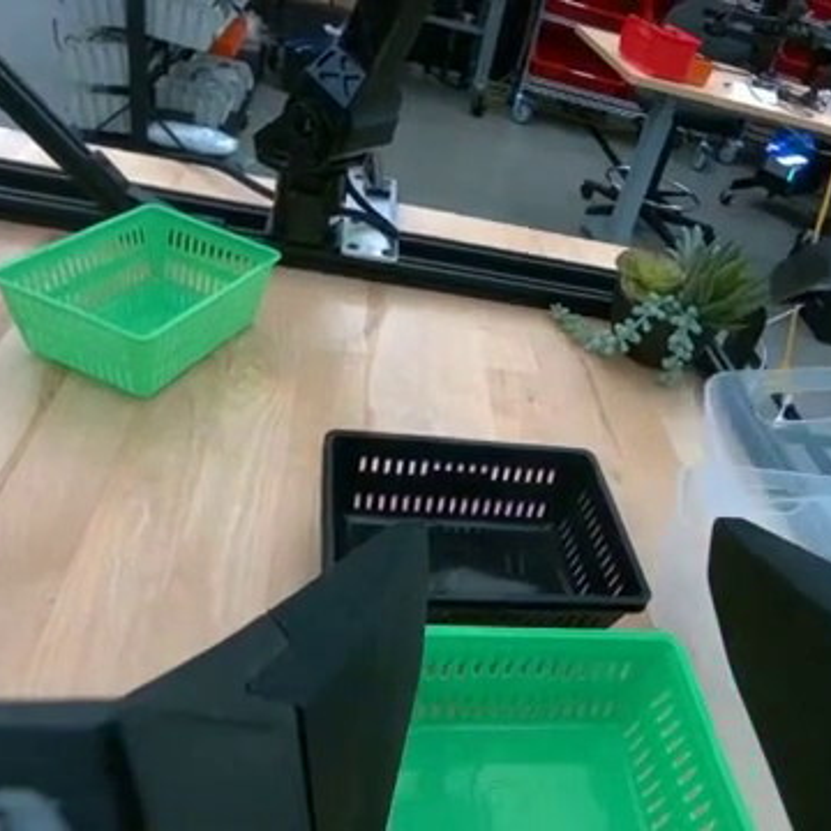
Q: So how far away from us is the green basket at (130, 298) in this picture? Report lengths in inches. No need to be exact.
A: Along the camera's viewing axis, the green basket at (130, 298) is 21in out.
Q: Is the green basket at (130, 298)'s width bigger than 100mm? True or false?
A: true
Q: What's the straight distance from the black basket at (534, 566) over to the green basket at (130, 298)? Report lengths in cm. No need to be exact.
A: Between the black basket at (534, 566) and the green basket at (130, 298), the distance is 35cm.
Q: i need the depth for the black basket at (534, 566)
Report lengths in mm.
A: From where the picture was taken, the black basket at (534, 566) is about 429mm away.
